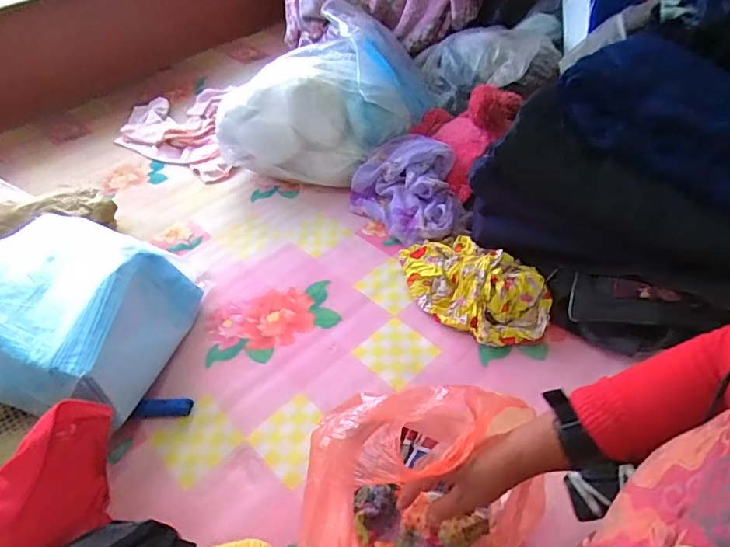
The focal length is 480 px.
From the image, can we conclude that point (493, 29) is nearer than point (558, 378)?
No

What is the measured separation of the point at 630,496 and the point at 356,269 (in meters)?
0.717

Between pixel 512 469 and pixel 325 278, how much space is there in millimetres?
596

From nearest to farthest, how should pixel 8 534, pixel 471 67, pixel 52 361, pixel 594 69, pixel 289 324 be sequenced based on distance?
pixel 8 534 → pixel 52 361 → pixel 594 69 → pixel 289 324 → pixel 471 67

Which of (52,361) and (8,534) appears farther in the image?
(52,361)

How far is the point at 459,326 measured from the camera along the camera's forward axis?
33.05 inches

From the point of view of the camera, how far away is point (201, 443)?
2.420ft

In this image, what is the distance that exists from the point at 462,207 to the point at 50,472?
0.833 metres

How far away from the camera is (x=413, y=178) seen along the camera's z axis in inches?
41.41

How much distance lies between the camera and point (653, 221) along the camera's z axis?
730mm

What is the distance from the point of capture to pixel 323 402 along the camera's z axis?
2.515 ft

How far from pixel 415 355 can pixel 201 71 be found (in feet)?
4.356

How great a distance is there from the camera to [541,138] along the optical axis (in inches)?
31.35

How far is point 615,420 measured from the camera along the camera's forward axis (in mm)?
410

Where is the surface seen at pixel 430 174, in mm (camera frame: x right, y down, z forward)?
(140, -212, 1033)

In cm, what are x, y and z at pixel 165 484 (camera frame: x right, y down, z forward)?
(-28.8, 30.5, 69.9)

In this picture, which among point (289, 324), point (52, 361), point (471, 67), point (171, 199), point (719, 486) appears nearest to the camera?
point (719, 486)

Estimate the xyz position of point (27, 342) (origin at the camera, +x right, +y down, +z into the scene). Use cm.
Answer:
(-44.6, 9.1, 63.9)

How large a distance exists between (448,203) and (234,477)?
0.656m

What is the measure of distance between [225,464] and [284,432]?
3.73 inches

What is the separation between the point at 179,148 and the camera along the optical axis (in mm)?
1379

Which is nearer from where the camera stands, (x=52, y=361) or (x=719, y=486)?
(x=719, y=486)

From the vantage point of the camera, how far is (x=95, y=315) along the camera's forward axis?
694mm
